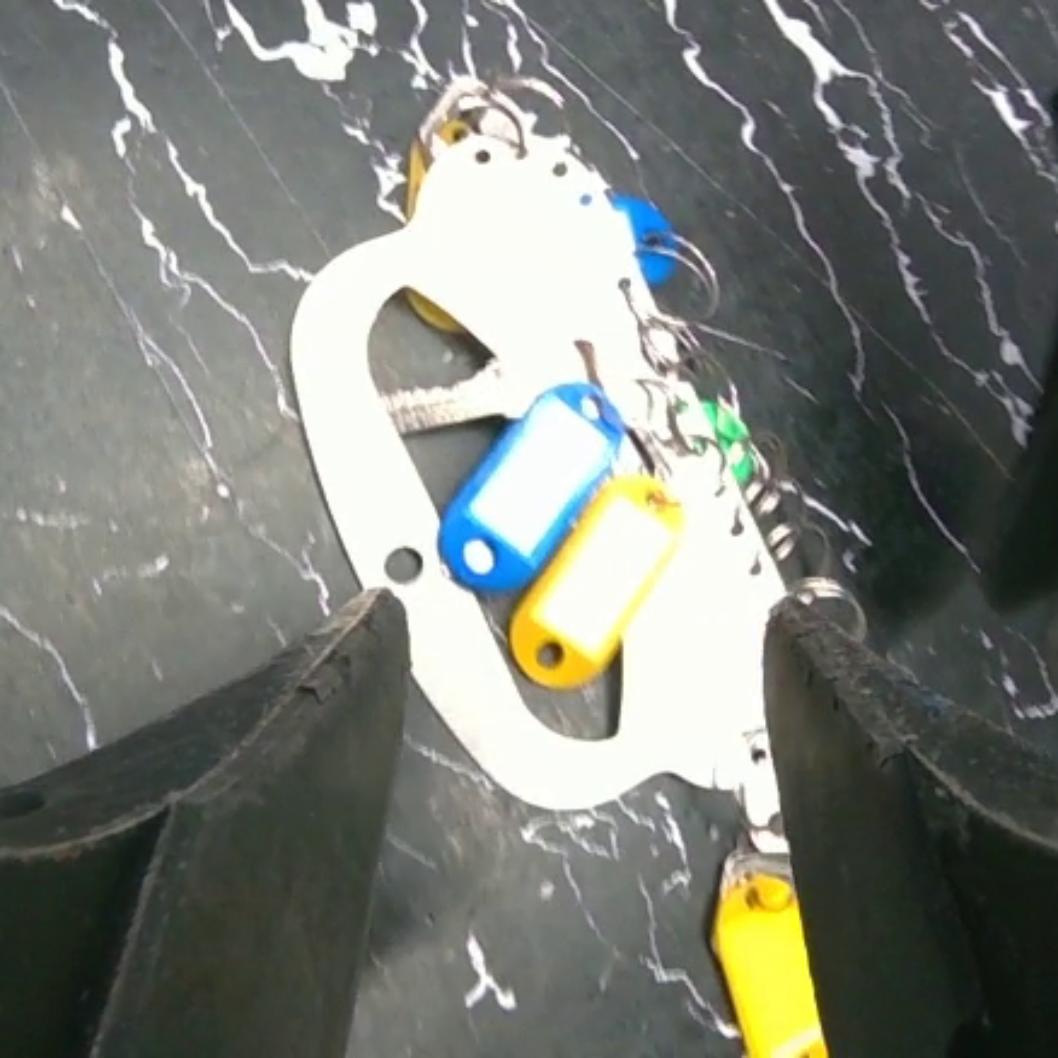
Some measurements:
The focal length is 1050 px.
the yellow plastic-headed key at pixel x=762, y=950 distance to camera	22.0 centimetres
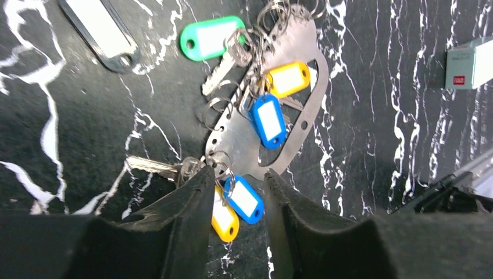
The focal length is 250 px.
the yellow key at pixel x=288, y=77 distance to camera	19.8 centimetres
